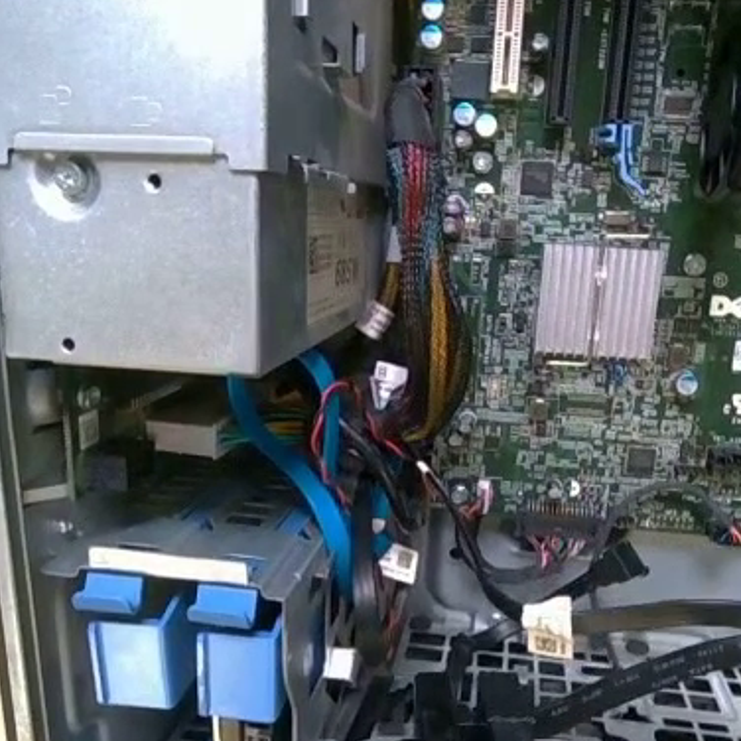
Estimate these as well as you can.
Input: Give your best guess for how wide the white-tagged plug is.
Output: ~14 mm.
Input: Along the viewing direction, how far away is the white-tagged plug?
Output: ~223 mm.
